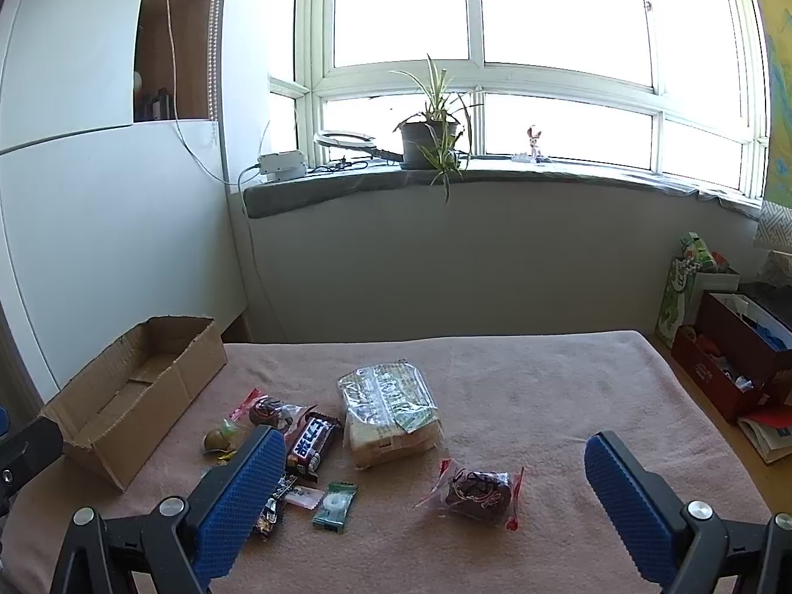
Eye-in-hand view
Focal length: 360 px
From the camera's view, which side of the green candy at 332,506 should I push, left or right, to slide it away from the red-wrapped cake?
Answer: right
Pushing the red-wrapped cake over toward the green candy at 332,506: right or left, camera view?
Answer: left
